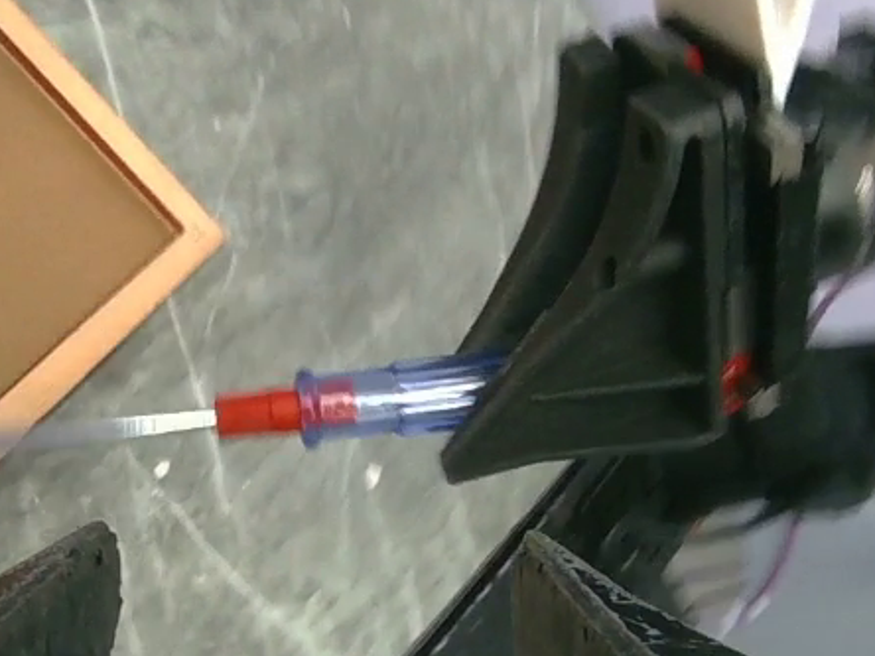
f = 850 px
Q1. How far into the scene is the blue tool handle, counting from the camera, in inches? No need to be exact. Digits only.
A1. 10

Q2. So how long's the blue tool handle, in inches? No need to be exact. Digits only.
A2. 2

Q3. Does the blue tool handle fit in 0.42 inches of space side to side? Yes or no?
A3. No

